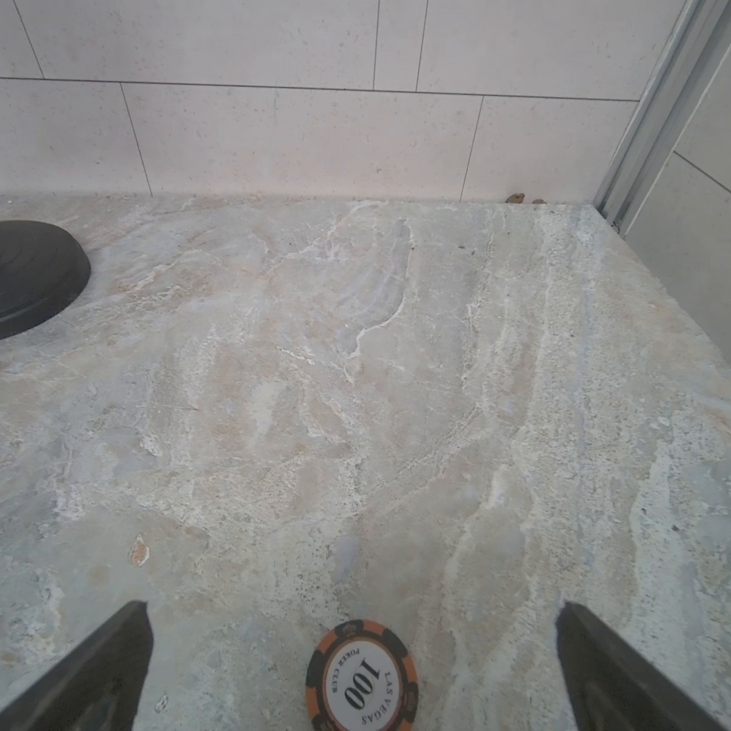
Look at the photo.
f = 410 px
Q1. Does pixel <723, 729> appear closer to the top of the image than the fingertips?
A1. no

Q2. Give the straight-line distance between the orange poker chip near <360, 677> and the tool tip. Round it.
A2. about 7 centimeters

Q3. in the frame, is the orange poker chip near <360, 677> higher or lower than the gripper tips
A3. lower

